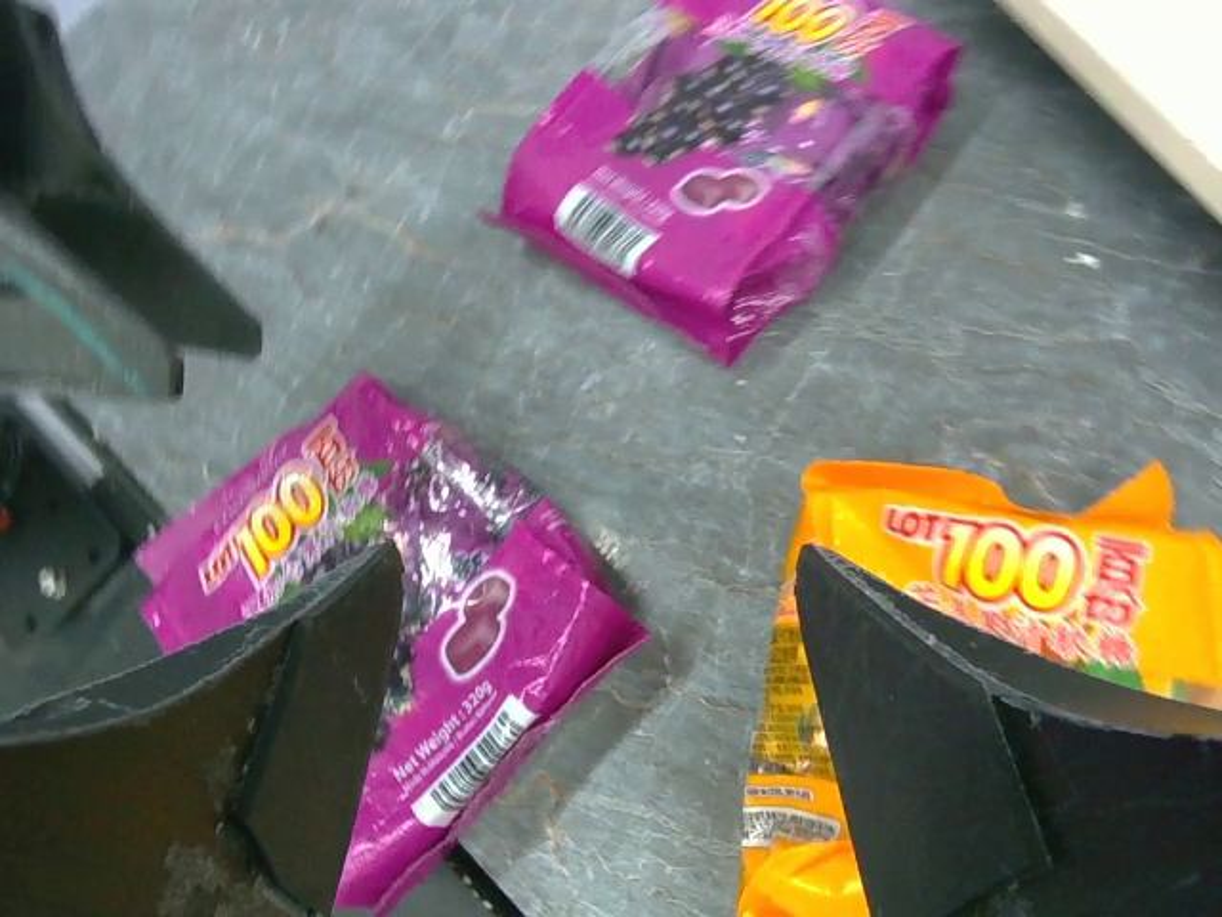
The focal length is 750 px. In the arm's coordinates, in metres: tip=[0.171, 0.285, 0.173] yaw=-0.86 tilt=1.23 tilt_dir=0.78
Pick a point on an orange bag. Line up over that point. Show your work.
Orange bag: pixel (1104, 591)
Spot straight below the gripper: (681, 649)
Gap right in the image ≈ 0.135 m
Gap up in the image ≈ 0.007 m
Image right, in the arm's axes = (cos(yaw), sin(yaw)) = (cos(-0.86), sin(-0.86)) = (0.652, -0.758)
Image up, in the arm's axes = (-sin(yaw), cos(yaw)) = (0.758, 0.652)
Move = gap right × image right + gap up × image up = 0.135 × (0.652, -0.758) + 0.007 × (0.758, 0.652) = (0.093, -0.098) m
Target = tip + move = (0.171, 0.285) + (0.093, -0.098) = (0.264, 0.187) m
Distance to move = √(0.093² + (-0.098)²) = 0.135 m
Lined up already (within 0.02 m)? 0.135 ≥ 0.02, so no
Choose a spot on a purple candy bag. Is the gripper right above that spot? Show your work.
Purple candy bag: pixel (697, 172)
Spot straight below the gripper: (681, 649)
Gap right in the image ≈ 0.021 m
Gap up in the image ≈ 0.187 m
Image right, in the arm's axes = (cos(yaw), sin(yaw)) = (cos(-0.86), sin(-0.86)) = (0.652, -0.758)
Image up, in the arm's axes = (-sin(yaw), cos(yaw)) = (0.758, 0.652)
Move = gap right × image right + gap up × image up = 0.021 × (0.652, -0.758) + 0.187 × (0.758, 0.652) = (0.155, 0.106) m
Target = tip + move = (0.171, 0.285) + (0.155, 0.106) = (0.326, 0.391) m
Distance to move = √(0.155² + 0.106²) = 0.188 m
Lined up (within 0.02 m)? 0.188 ≥ 0.02, so no
